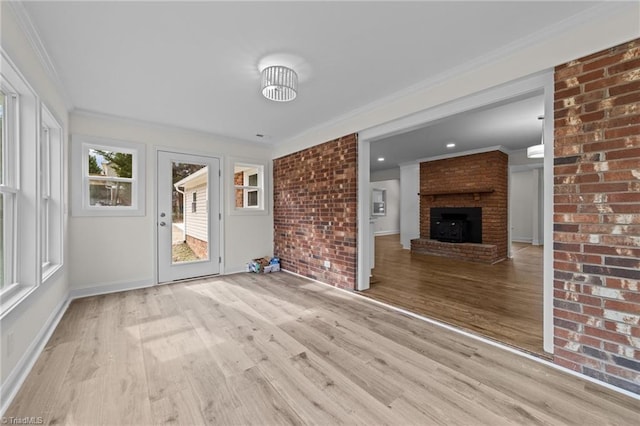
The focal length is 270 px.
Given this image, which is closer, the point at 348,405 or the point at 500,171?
the point at 348,405

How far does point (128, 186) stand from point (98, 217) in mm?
540

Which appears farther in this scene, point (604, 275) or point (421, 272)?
point (421, 272)

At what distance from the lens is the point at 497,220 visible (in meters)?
5.77

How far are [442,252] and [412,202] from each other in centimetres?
175

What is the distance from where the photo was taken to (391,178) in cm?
848

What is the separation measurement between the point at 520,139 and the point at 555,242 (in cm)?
419

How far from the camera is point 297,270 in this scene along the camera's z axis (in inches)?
177

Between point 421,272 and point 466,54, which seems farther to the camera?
point 421,272

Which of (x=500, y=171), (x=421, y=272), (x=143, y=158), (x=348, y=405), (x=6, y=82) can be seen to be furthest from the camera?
(x=500, y=171)

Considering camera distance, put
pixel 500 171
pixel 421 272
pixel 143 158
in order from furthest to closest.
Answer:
pixel 500 171, pixel 421 272, pixel 143 158

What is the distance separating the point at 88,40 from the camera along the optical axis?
198 centimetres

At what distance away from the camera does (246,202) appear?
192 inches

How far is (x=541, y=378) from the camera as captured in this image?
171 cm

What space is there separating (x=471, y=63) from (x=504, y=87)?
0.34 meters

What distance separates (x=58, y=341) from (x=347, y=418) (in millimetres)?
2446

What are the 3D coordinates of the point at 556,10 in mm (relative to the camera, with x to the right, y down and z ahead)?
(1523, -1304, 1710)

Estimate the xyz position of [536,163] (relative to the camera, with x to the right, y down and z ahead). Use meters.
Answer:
(5.34, -1.22, 6.55)

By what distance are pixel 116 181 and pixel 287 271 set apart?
9.39ft

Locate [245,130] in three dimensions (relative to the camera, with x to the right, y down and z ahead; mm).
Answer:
(-1163, -1288, 4145)

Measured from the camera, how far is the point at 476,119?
3.93m

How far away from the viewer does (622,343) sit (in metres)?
1.60

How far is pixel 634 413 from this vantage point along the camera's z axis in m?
1.43
